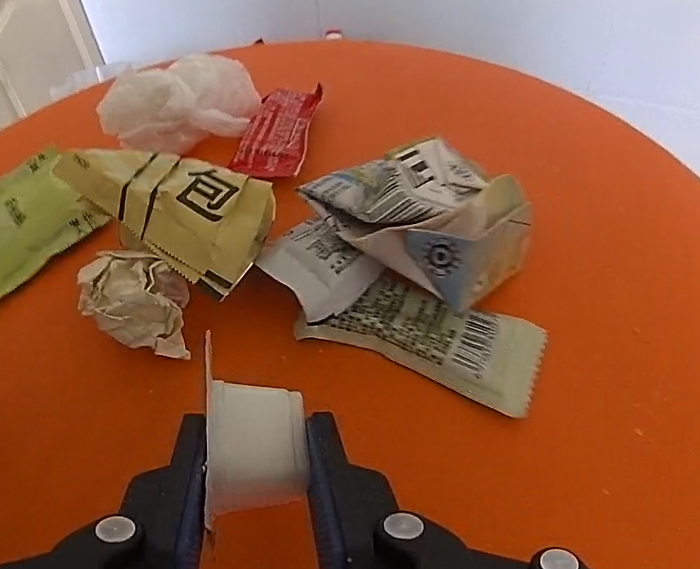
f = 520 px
> how far away is the orange table located at x=641, y=499 from the camera in this shot
(in millimetres) Say it as you would aloud.
one hundred twenty-three millimetres
> How far away does the tissue located at x=176, y=101 sit from the point where this was shot (millimetres)? Say it as you would aloud.
two hundred nine millimetres
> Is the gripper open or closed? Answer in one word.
Closed
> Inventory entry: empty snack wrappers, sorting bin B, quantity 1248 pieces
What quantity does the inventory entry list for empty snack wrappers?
The entry lists 1248 pieces.
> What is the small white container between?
The two gripper fingers
> Let me check the distance from the orange table located at x=641, y=499 to the tissue located at x=176, y=101. (in millimetres) Say it as you would aloud.
two hundred thirty-one millimetres
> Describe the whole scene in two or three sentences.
A round orange table is scattered with used wrappers, crumpled paper and a bunched-up white tissue or bag. A black two-fingered gripper in the foreground holds a small white cup-like container on its side. Pale walls or floor can be seen beyond the table.
